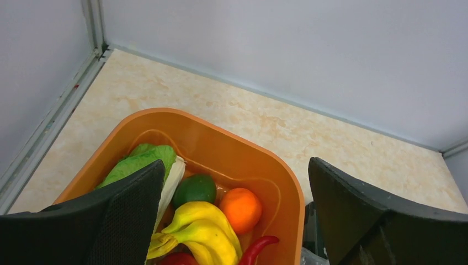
Forward gap along the tool axis between gripper tips and the green fruit seen at (x=194, y=189)?
Answer:
Roughly 0.094 m
How far ahead of the fingertips is the red chilli seen at (x=259, y=248), measured along the gripper's pointing direction?
Answer:
Roughly 0.007 m
Must the end effector translate rightward to align with the green fruit seen at (x=194, y=189)? Write 1 for yes and 0 for no.
Answer:
0
